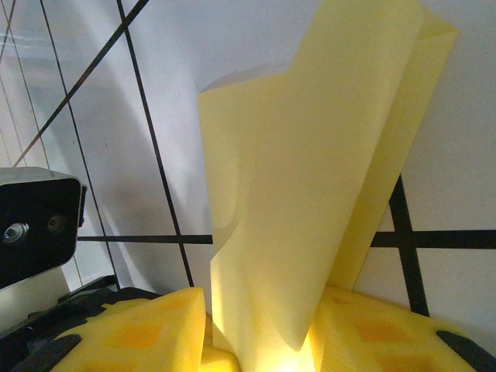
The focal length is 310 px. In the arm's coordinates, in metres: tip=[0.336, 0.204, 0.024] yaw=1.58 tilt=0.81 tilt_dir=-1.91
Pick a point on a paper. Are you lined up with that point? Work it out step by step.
Paper: pixel (310, 178)
Spot straight below the gripper: (261, 298)
Error right in the picture ≈ 0.016 m
Error up in the picture ≈ 0.040 m
Picture right, in the arm's axes = (cos(yaw), sin(yaw)) = (cos(1.58), sin(1.58)) = (-0.009, 1.000)
Picture up, in the arm's axes = (-sin(yaw), cos(yaw)) = (-1.000, -0.009)
Move = error right * picture right + error up * picture up = 0.016 * (-0.009, 1.000) + 0.040 * (-1.000, -0.009) = (-0.040, 0.016) m
New position = tip + move = (0.336, 0.204) + (-0.040, 0.016) = (0.296, 0.220) m
Distance to move = sqrt((-0.040)^2 + 0.016^2) = 0.043 m
Lined up (within 0.02 m)? 0.043 >= 0.02, so no
